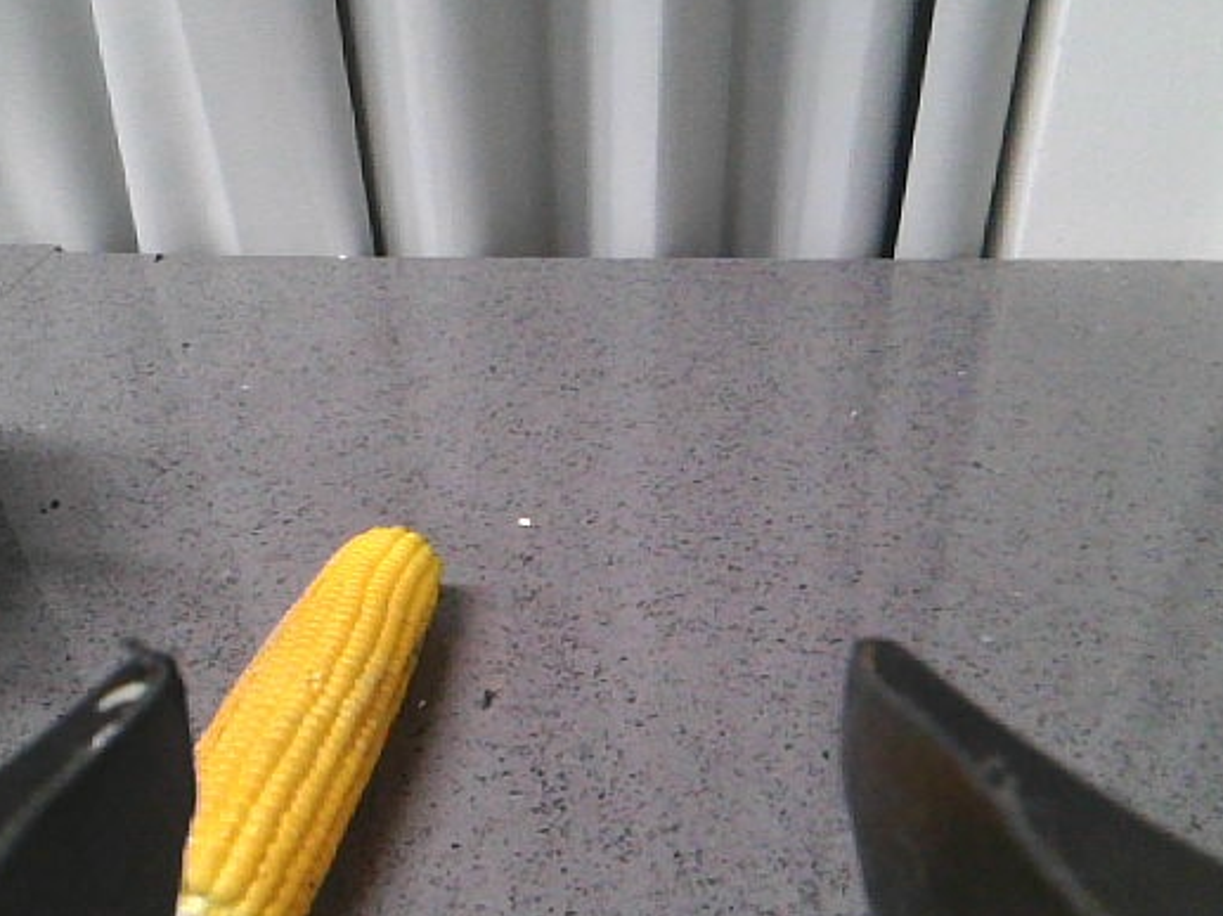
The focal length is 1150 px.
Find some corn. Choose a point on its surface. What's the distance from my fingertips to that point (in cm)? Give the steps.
Where the fingertips would meet: pixel (519, 723), depth: about 11.7 cm
Corn: pixel (311, 739), depth: about 32.8 cm
Forward = object depth - fingertip depth = 32.8 - 11.7 = 21.1 cm
Right of the fingertips: about -5.8 cm
Down from the fingertips: about 6.2 cm
Total distance = sqrt(forward^2 + right^2 + down^2) = sqrt(21.1^2 + (-5.8)^2 + 6.2^2) = 22.7 cm
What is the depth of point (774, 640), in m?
0.41
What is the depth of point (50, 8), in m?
0.67
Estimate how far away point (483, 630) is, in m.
0.42
